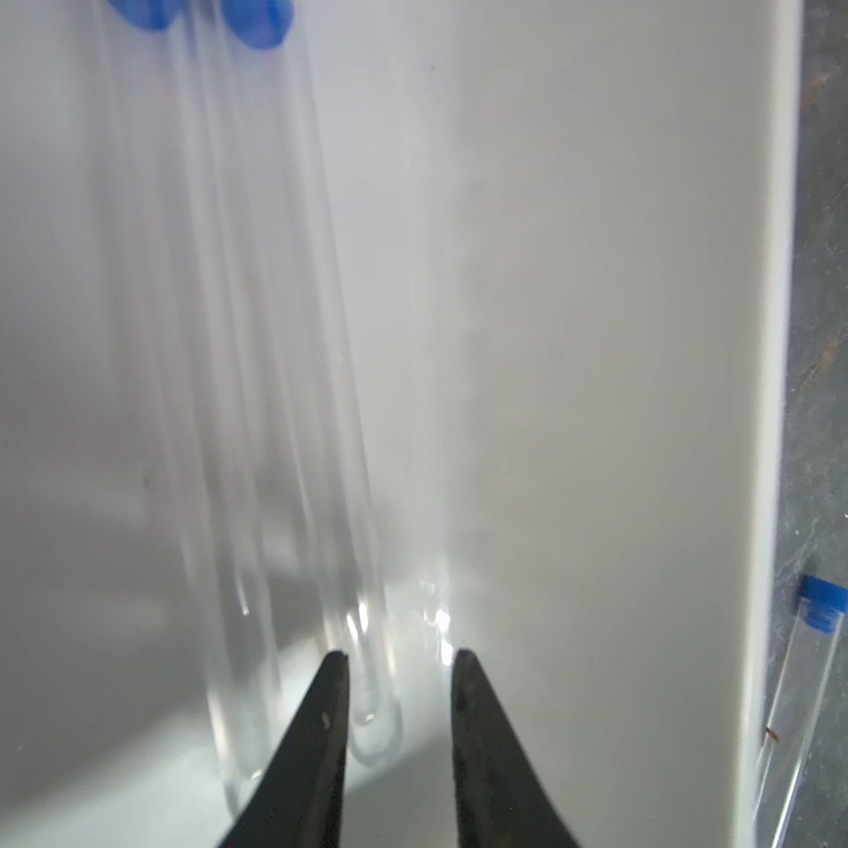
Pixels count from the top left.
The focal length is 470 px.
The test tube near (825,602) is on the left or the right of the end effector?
Should be right.
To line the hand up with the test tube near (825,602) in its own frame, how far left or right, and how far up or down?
Move 19.2 cm to the right and 7.8 cm down.
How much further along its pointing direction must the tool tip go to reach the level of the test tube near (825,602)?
9.0 cm ahead.
